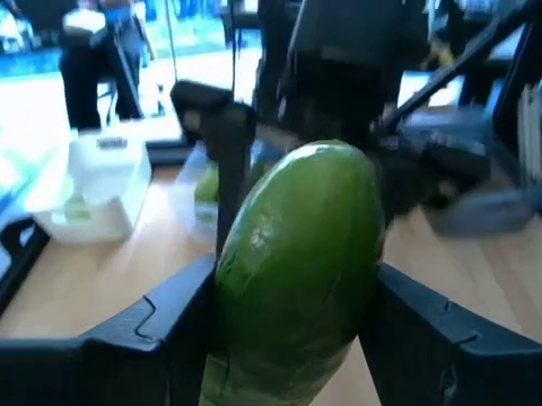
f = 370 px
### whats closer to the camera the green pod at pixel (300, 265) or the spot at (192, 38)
the green pod at pixel (300, 265)

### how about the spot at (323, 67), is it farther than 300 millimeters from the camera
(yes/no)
no

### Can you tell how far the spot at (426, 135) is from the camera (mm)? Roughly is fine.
568 millimeters

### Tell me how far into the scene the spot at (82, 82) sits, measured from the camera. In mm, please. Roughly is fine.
2162 millimeters

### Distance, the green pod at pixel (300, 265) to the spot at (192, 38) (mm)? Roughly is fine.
3367 millimeters

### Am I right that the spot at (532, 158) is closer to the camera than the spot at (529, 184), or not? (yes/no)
no

